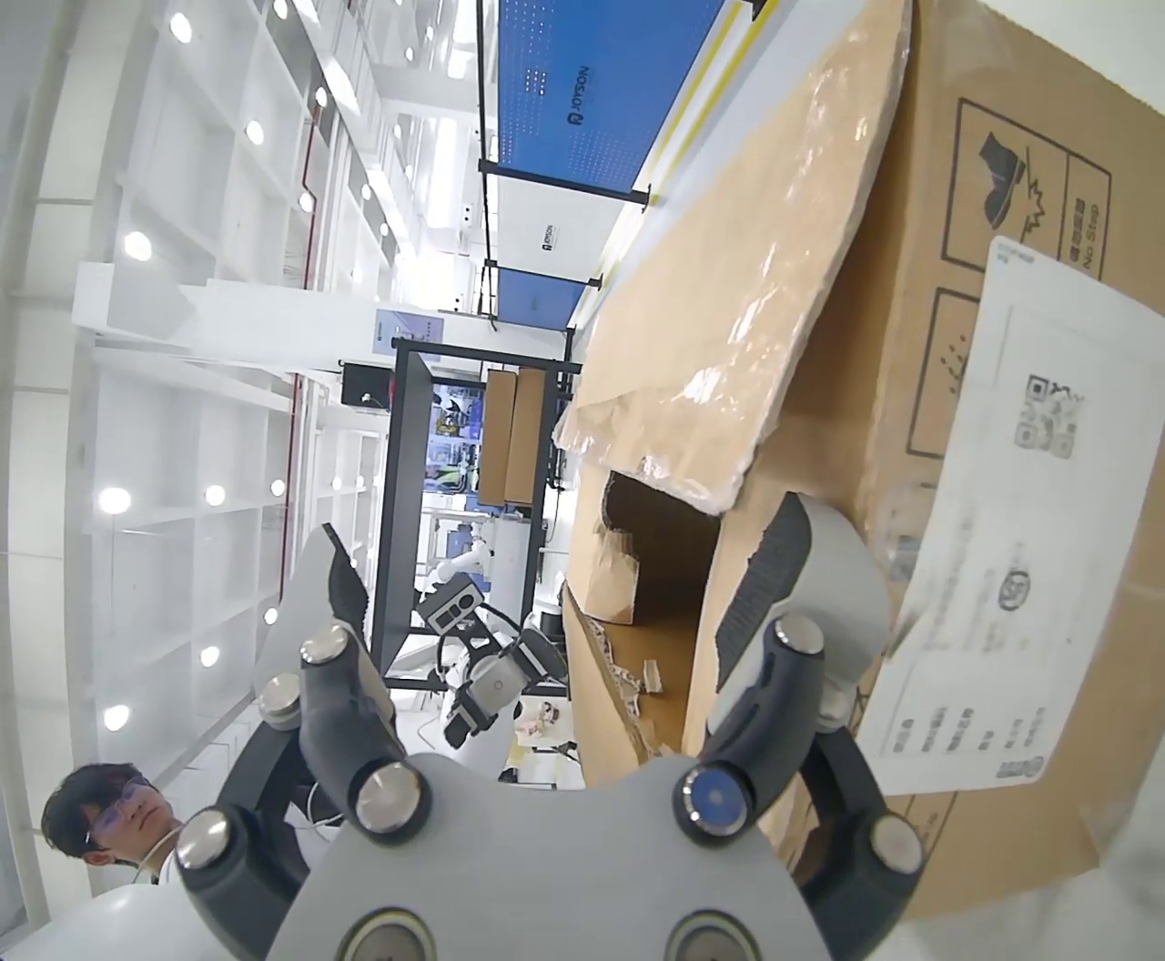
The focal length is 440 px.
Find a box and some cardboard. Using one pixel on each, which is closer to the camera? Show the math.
Box: pixel (859, 431), depth ≈ 10.0 cm
Cardboard: pixel (499, 385), depth ≈ 97.5 cm
Compare the depths: 10.0 < 97.5
Closer: box
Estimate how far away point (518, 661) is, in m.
0.443
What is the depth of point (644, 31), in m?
1.588
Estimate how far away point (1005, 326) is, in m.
0.095
